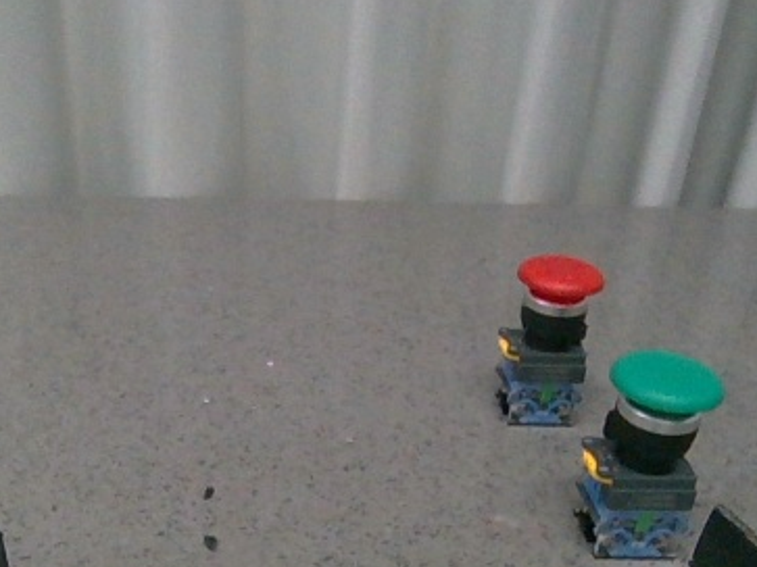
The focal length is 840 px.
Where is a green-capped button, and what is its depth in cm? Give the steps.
Pixel: (670, 384)
Edge pixels: (614, 383), (722, 383)
Apparent size = 722 - 614 = 108 px
Real size ≈ 3.7 cm
Depth = focal length * real size / apparent size = 840 * 3.7 / 108 = 28.8 cm
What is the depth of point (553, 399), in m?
0.391
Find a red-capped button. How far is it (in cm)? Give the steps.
Pixel: (564, 280)
Edge pixels: (522, 280), (603, 280)
Apparent size = 603 - 522 = 81 px
Real size ≈ 3.5 cm
Depth = focal length * real size / apparent size = 840 * 3.5 / 81 = 36.3 cm
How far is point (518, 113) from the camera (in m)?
0.667
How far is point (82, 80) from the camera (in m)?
0.674
